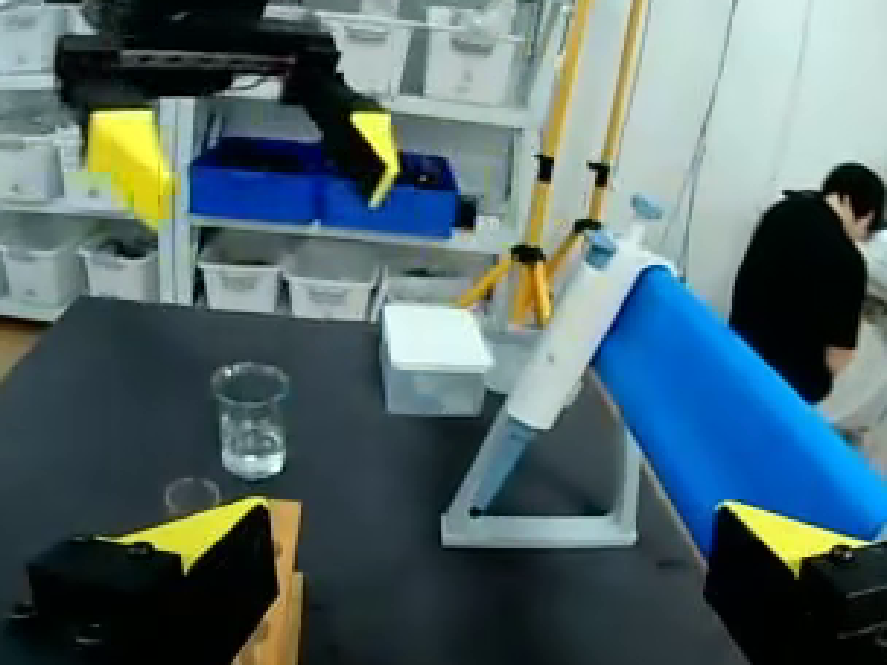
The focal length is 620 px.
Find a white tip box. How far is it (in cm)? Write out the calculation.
Pixel: (436, 357)
Opposite edges: (380, 358), (491, 358)
Span in pixels = 491 - 380 = 111 px
Real span: about 11.3 cm
Distance from the camera = focal length * real span / span in pixels = 620 * 11.3 / 111 = 63.1 cm
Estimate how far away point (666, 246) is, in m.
2.702
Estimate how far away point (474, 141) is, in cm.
239.9
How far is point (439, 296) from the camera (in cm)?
224.9
